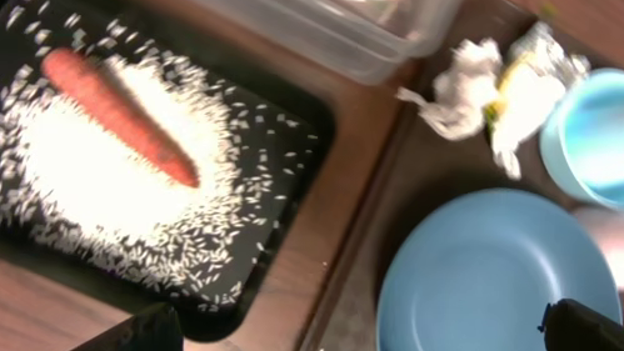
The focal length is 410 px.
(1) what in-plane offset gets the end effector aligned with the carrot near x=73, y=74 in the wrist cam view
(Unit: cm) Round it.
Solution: 19 centimeters left, 2 centimeters up.
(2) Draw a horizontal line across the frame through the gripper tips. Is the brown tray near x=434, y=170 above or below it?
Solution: Above.
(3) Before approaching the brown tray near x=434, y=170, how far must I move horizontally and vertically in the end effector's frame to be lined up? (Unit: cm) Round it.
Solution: 6 centimeters right, 8 centimeters down.
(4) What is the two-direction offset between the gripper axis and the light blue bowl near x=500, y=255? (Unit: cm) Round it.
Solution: 12 centimeters right, 14 centimeters down.
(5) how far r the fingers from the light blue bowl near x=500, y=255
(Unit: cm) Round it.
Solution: 29 centimeters.
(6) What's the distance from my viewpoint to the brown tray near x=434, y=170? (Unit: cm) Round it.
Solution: 35 centimeters.
